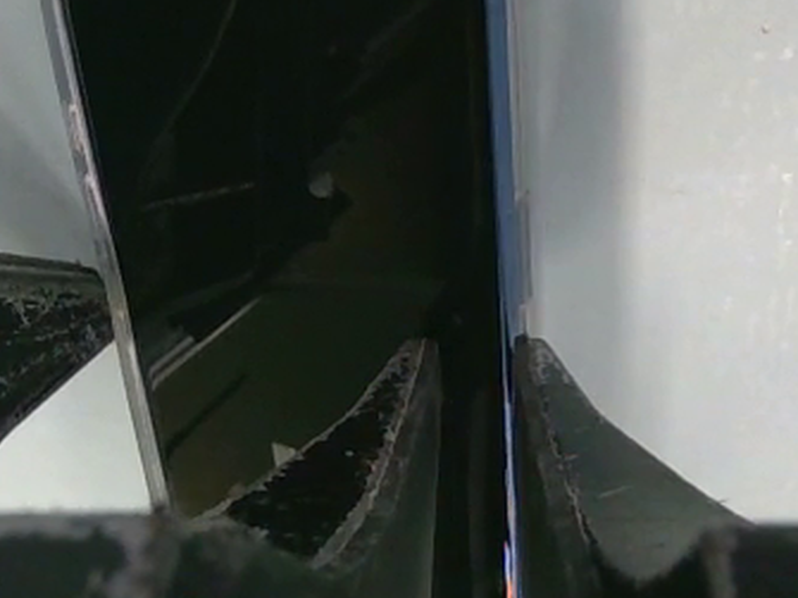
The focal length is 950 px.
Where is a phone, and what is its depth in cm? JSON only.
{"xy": [287, 63], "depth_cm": 15.3}
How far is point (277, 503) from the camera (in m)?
0.085
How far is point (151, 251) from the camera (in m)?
0.171
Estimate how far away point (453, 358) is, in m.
0.169
